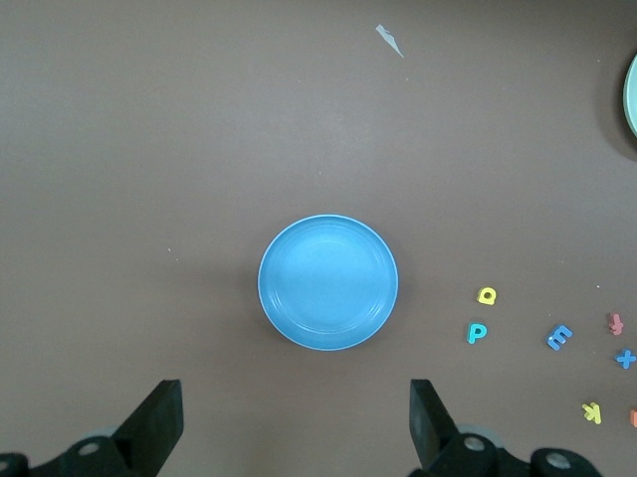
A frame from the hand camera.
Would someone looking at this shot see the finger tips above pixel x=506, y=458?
yes
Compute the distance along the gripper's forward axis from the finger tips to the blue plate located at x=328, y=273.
15.7 inches
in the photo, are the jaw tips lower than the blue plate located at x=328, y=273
yes
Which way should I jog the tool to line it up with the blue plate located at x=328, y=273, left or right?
right
